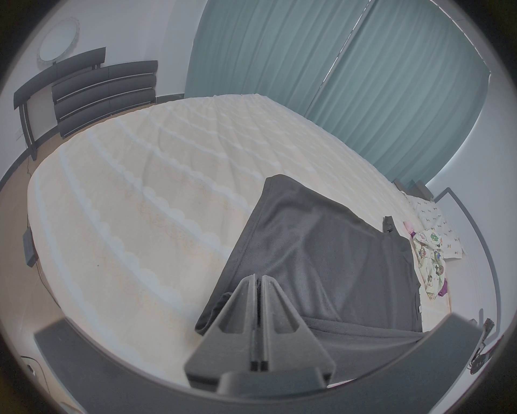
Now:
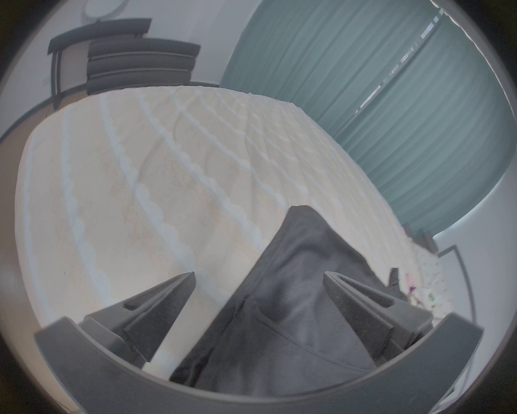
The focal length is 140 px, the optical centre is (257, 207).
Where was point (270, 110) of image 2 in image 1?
[236, 106]
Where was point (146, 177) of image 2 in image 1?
[148, 181]
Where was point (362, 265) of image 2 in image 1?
[347, 214]
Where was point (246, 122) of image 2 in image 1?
[216, 123]
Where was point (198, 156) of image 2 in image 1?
[184, 158]
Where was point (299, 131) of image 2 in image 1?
[267, 117]
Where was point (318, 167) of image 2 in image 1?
[289, 144]
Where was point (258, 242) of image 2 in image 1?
[245, 207]
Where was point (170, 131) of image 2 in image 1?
[156, 145]
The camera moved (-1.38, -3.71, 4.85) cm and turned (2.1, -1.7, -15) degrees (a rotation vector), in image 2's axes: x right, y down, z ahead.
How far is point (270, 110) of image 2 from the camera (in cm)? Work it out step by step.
Match in image 1: (236, 106)
Lens distortion: too large to triangulate
Depth ≈ 50.7 cm
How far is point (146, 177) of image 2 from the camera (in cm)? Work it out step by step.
Match in image 1: (148, 181)
Lens distortion: too large to triangulate
Depth ≈ 13.5 cm
